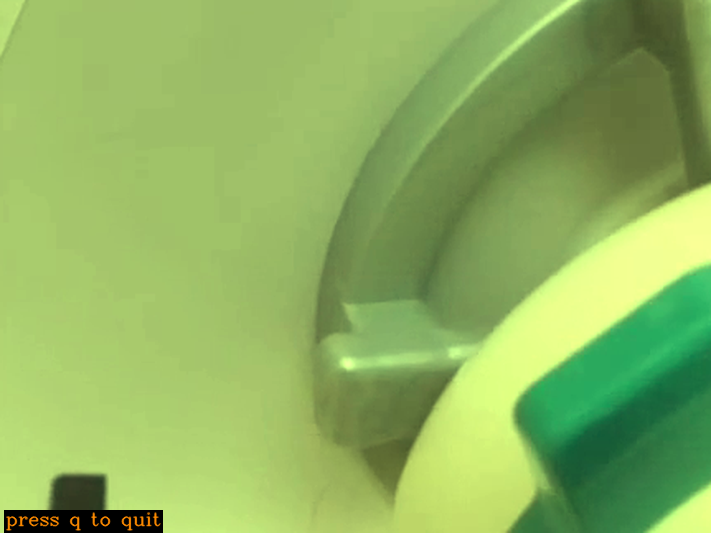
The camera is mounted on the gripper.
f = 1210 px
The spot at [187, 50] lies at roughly 17.5 centimeters from the camera.
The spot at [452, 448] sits 17.8 centimeters from the camera.
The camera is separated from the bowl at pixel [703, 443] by 14.2 centimeters.
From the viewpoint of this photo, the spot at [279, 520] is 23.3 centimeters away.
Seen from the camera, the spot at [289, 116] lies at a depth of 18.6 centimeters.
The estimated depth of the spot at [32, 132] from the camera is 17.4 centimeters.
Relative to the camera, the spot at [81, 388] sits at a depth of 20.1 centimeters.
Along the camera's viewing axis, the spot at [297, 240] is 19.9 centimeters out.
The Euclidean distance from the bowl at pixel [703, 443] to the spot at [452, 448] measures 4.4 centimeters.
